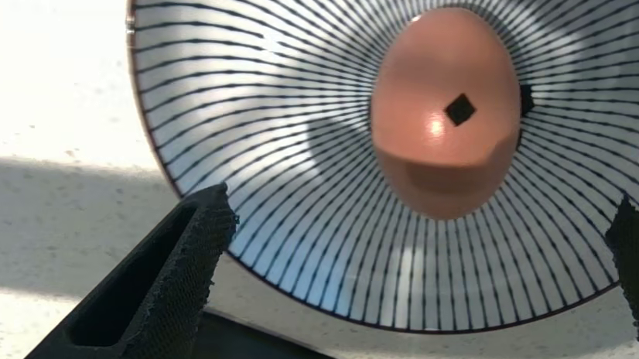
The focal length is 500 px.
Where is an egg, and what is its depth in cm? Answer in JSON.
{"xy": [445, 97], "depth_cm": 12.5}
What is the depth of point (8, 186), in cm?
20.6
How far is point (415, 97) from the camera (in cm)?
12.7
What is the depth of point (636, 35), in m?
0.144
